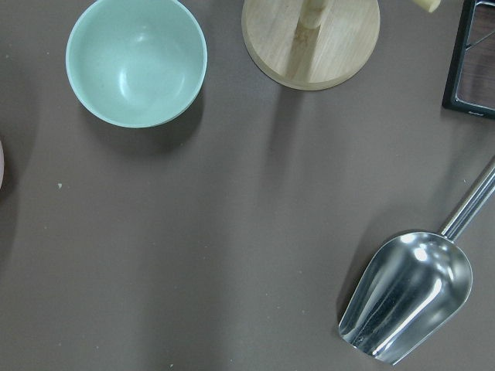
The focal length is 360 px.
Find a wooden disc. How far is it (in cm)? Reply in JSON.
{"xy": [303, 58], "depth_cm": 38.3}
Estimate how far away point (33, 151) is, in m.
0.39
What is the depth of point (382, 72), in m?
0.39
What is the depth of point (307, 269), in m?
0.39
